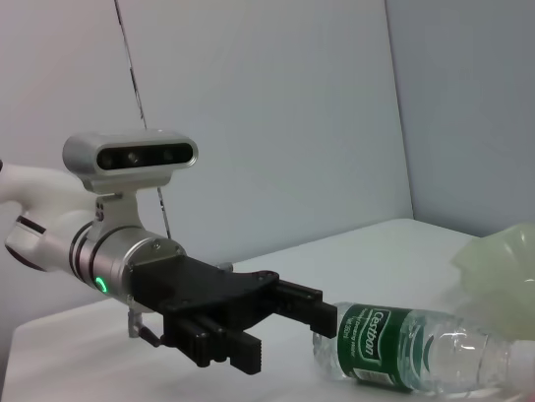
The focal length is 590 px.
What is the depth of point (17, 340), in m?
0.718
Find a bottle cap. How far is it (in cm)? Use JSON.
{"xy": [527, 358], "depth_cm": 40.8}
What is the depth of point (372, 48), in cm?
96.4
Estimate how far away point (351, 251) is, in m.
0.857
